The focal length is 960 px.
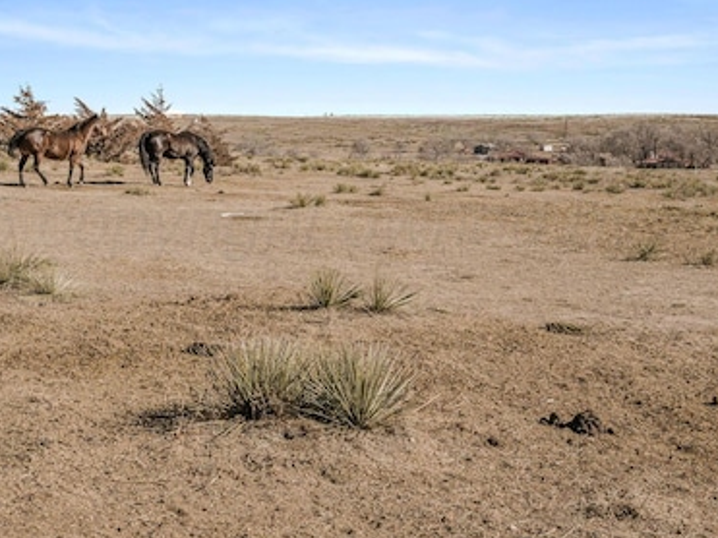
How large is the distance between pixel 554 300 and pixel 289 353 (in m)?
5.17

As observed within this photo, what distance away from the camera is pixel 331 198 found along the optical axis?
84.6ft

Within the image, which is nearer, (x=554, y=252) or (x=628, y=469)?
(x=628, y=469)

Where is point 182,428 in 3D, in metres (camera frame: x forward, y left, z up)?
(5.92, 1.09, -0.99)

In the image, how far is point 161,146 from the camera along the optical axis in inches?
1052

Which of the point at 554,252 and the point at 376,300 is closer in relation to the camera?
the point at 376,300

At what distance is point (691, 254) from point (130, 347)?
1008cm

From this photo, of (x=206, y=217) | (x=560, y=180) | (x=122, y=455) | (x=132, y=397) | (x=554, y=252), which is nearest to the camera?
(x=122, y=455)

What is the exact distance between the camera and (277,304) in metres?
10.1

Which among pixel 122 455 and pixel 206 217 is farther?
pixel 206 217

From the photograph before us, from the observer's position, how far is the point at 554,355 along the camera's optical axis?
26.8 ft

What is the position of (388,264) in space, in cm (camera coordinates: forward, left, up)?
(1368, -41, 7)

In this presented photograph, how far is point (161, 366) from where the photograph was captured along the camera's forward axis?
291 inches

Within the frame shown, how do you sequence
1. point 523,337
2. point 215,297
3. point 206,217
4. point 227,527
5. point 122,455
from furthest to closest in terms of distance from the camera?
point 206,217 > point 215,297 > point 523,337 > point 122,455 > point 227,527

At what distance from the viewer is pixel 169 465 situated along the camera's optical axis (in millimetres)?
5339

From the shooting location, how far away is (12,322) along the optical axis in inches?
345

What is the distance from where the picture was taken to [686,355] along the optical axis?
833cm

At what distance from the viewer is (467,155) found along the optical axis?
60.9 metres

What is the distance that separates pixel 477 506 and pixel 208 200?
1922 cm

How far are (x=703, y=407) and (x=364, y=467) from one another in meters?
2.73

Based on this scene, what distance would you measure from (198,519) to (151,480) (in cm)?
56

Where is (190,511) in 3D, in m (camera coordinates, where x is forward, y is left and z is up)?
(4.75, 0.83, -1.20)

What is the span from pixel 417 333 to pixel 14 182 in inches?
802
